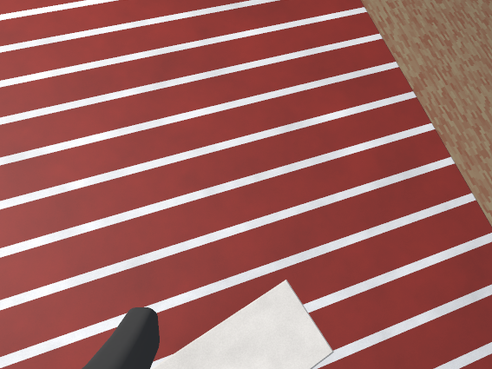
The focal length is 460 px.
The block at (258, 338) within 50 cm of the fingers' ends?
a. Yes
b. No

a

